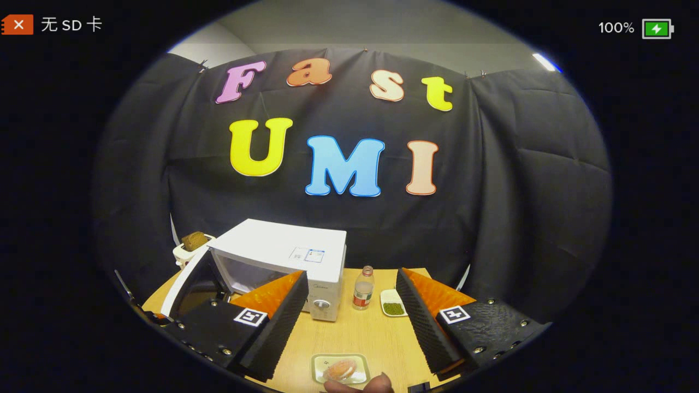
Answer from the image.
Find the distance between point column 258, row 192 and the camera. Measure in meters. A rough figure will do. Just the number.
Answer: 0.73
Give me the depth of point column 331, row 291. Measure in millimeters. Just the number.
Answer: 369
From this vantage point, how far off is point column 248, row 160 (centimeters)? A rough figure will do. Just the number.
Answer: 69
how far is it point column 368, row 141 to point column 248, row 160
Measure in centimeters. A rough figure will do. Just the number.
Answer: 56
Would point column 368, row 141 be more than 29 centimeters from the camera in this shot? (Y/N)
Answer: Y
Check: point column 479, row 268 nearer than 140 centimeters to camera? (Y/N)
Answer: Y
